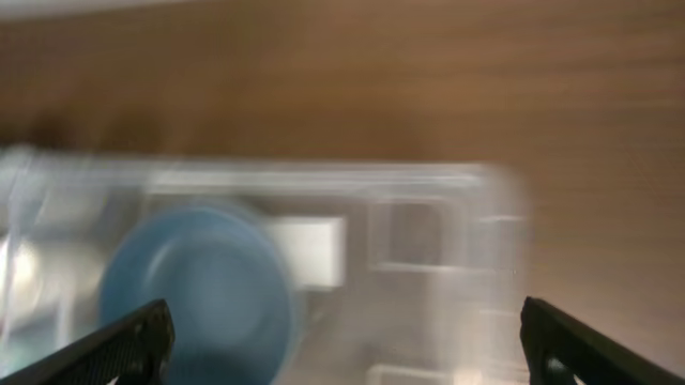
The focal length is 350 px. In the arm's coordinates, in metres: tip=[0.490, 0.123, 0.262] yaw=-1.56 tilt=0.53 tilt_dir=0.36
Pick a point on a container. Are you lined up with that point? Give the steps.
Container: pixel (398, 234)
Going straight down, the gripper lands at: (391, 241)
Error right in the image: about 0.007 m
Error up in the image: about 0.007 m
Image right, in the arm's axes = (cos(yaw), sin(yaw)) = (cos(-1.56), sin(-1.56)) = (0.011, -1.000)
Image up, in the arm's axes = (-sin(yaw), cos(yaw)) = (1.000, 0.011)
Move = error right * image right + error up * image up = 0.007 * (0.011, -1.000) + 0.007 * (1.000, 0.011) = (0.007, -0.007) m
Target = tip + move = (0.490, 0.123) + (0.007, -0.007) = (0.497, 0.116) m
Length of the move = sqrt(0.007^2 + (-0.007)^2) = 0.010 m
Lined up (within 0.02 m)? 0.010 < 0.02, so yes
